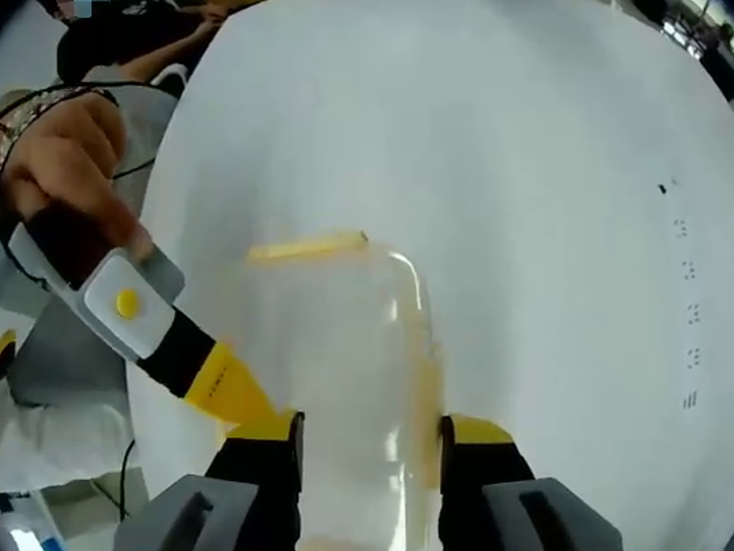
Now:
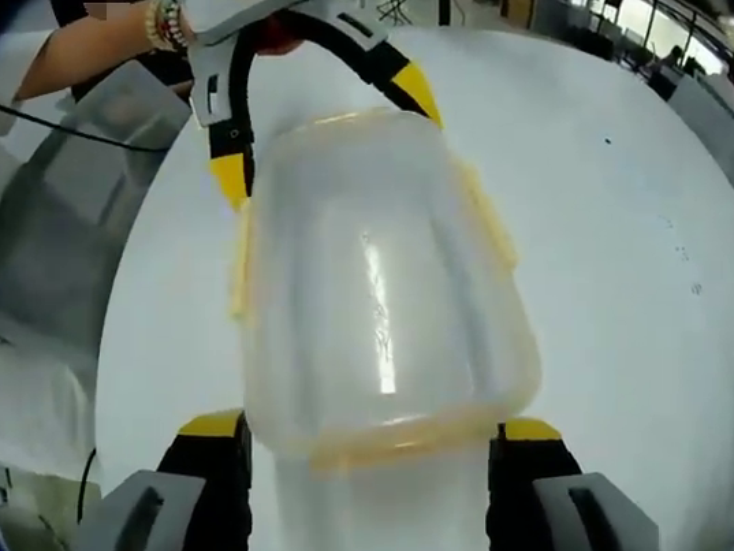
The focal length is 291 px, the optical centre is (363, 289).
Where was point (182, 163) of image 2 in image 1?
[167, 185]
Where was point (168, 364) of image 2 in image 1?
[187, 416]
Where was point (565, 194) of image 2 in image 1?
[584, 286]
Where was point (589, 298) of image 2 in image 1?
[558, 420]
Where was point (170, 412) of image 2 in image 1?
[194, 451]
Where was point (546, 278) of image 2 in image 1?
[518, 399]
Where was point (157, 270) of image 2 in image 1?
hidden
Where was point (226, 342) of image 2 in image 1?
hidden
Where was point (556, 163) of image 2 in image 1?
[591, 231]
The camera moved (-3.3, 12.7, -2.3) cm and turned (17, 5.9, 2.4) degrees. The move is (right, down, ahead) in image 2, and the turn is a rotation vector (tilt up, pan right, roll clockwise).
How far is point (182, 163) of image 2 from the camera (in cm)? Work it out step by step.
In image 1: (167, 185)
Lens distortion: too large to triangulate
Estimated depth ≈ 28.9 cm
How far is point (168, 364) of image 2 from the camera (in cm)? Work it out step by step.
In image 1: (187, 416)
Lens distortion: too large to triangulate
Estimated depth ≈ 17.8 cm
